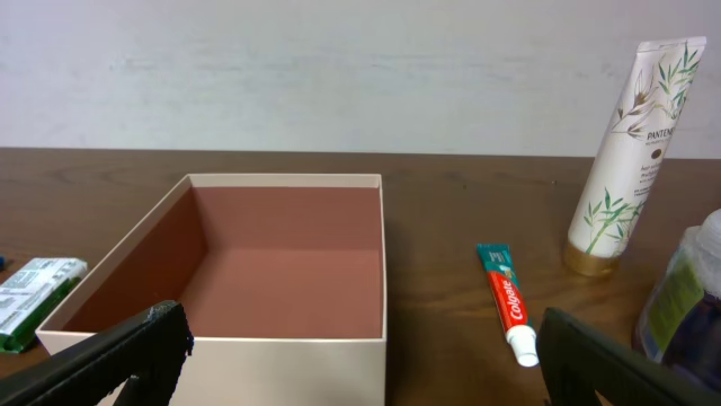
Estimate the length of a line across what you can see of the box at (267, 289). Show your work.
Real size ≈ 23.4 cm
Endpoints: (76, 289), (384, 289)
Size in the image = 384 − 76 = 308 px
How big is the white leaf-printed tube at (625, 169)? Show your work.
Real size ≈ 20.8 cm
Endpoints: (586, 273), (674, 39)
Size in the image = √((674 − 586)² + (273 − 39)²) = 250 px
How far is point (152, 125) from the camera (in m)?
0.621
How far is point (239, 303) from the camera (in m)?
0.331
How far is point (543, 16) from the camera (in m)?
0.483
